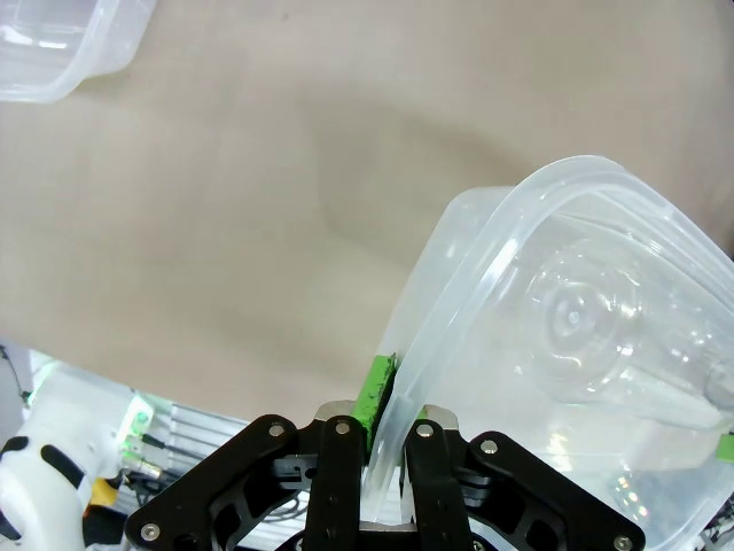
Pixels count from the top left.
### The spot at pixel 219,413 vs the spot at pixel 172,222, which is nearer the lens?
spot at pixel 172,222

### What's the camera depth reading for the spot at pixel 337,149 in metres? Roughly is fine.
0.28

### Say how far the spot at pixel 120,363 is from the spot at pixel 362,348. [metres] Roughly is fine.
0.22

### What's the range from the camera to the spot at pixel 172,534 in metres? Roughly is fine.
0.07

